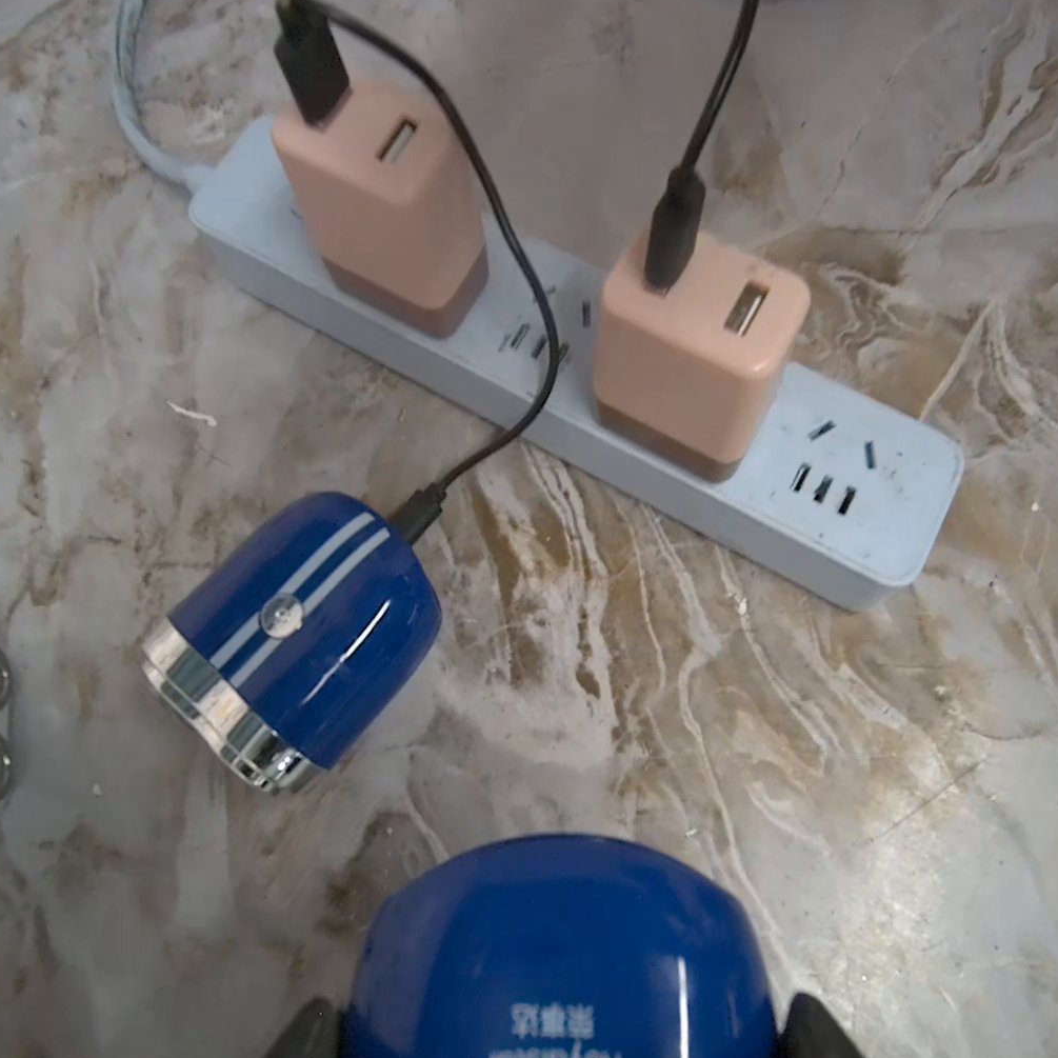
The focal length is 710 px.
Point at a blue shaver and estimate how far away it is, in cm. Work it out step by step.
Position in the image: (298, 637)
Endpoints: (227, 560), (376, 716)
Size in pixels = √((376 - 227)² + (716 - 560)²) = 216 px
Physical size ≈ 5.3 cm
Distance = focal length · physical size / size in pixels = 710 · 5.3 / 216 = 17.4 cm
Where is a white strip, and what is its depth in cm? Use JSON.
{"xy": [361, 518], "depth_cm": 18.4}
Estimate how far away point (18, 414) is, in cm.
22.8
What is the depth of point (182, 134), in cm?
25.6
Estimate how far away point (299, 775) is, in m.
0.172
